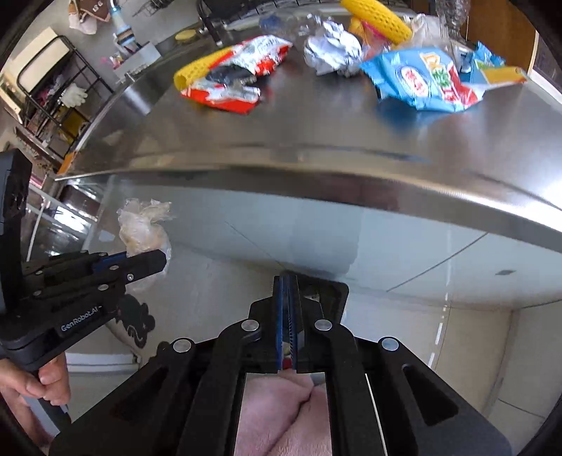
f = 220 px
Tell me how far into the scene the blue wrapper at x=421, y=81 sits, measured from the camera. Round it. 4 inches
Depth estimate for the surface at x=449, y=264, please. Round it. 10 inches
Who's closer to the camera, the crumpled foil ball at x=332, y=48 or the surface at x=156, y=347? the crumpled foil ball at x=332, y=48
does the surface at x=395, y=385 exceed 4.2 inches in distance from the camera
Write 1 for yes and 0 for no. 0
